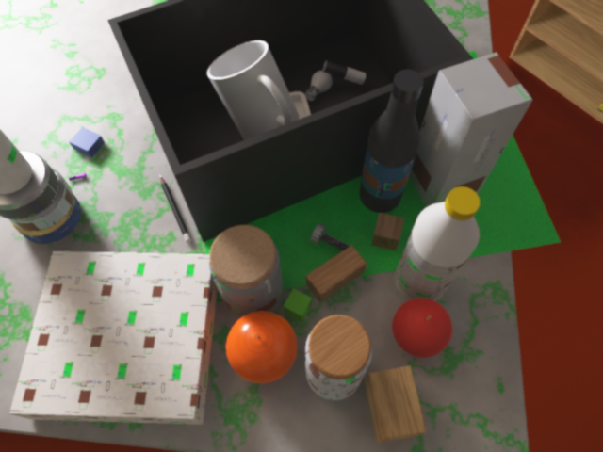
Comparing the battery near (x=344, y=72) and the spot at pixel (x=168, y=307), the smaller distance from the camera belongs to the spot at pixel (x=168, y=307).
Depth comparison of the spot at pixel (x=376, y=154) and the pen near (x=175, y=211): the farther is the pen near (x=175, y=211).
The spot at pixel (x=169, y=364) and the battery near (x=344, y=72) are 49.2 cm apart.
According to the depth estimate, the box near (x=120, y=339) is 59.3 cm from the camera.
